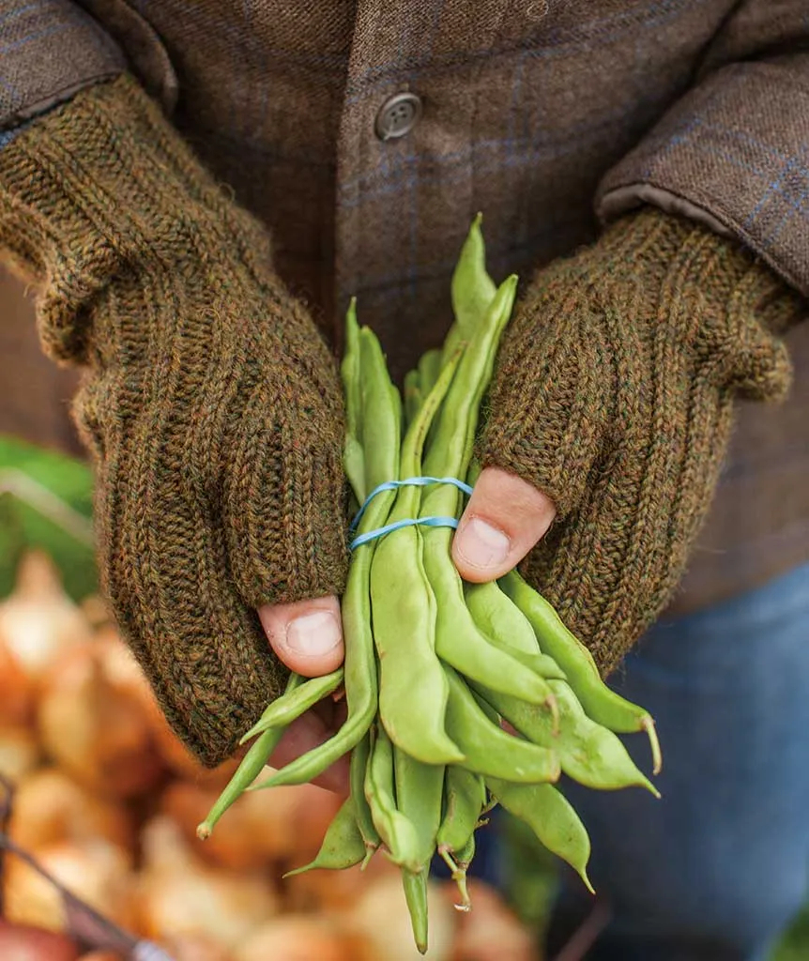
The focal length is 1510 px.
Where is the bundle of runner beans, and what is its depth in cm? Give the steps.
Location: (441, 638)
Edge pixels: (423, 950), (476, 223)
Apparent size = √((476 − 423)² + (950 − 223)²) = 729 px
Actual size ≈ 23.3 cm
Distance from the camera = focal length × actual size ÷ apparent size = 1510 × 23.3 ÷ 729 = 48.3 cm
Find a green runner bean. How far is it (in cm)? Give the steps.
Location: (358, 570)
Edge pixels: (320, 773), (370, 331)
Apparent size = √((370 − 320)² + (773 − 331)²) = 445 px
Actual size ≈ 14.8 cm
Distance from the camera = focal length × actual size ÷ apparent size = 1510 × 14.8 ÷ 445 = 50.2 cm
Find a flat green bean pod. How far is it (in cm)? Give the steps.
Location: (411, 613)
Edge pixels: (411, 755), (460, 351)
Apparent size = √((460 − 411)² + (755 − 351)²) = 407 px
Actual size ≈ 13.0 cm
Distance from the camera = focal length × actual size ÷ apparent size = 1510 × 13.0 ÷ 407 = 48.2 cm
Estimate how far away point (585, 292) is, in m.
0.522
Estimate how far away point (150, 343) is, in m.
0.507
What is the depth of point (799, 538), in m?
0.703
